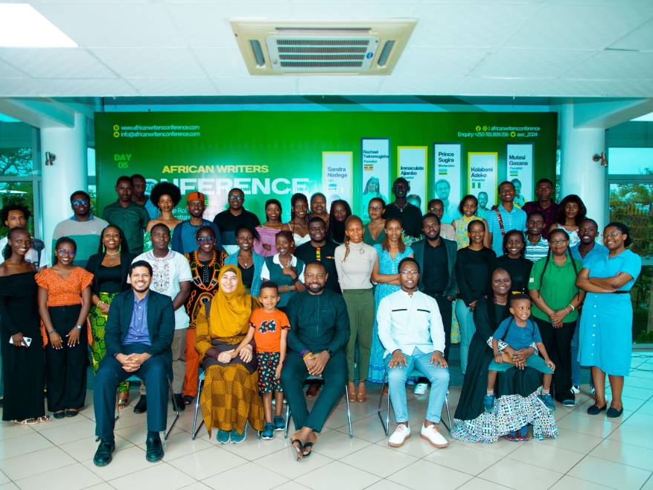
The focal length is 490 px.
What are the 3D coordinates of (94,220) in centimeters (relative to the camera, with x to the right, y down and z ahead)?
(-239, -25, 510)

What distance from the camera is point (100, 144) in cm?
697

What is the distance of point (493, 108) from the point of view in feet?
25.6

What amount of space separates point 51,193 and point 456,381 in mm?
5774

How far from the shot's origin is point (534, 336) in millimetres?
3954

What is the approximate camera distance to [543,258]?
4592 mm

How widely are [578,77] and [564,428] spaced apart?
118 inches

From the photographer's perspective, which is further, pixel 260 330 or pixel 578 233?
pixel 578 233

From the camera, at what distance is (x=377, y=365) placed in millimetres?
4629

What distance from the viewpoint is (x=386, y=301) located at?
13.6 ft

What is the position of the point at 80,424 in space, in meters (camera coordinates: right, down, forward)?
(-2.07, 1.51, 4.19)

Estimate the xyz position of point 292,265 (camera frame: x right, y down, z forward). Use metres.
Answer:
(-0.32, 0.19, 4.66)

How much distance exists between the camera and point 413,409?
4456mm

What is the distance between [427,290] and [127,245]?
300 centimetres

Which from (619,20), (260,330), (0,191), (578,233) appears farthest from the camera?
(0,191)

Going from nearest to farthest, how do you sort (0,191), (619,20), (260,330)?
(619,20)
(260,330)
(0,191)

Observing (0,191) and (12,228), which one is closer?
(12,228)

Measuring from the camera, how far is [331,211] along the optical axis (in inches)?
223

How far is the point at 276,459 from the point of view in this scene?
11.3ft

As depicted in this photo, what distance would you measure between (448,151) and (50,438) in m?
5.82

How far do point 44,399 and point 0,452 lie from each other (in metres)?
0.73

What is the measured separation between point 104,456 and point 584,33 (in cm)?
440

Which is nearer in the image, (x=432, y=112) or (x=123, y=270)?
(x=123, y=270)
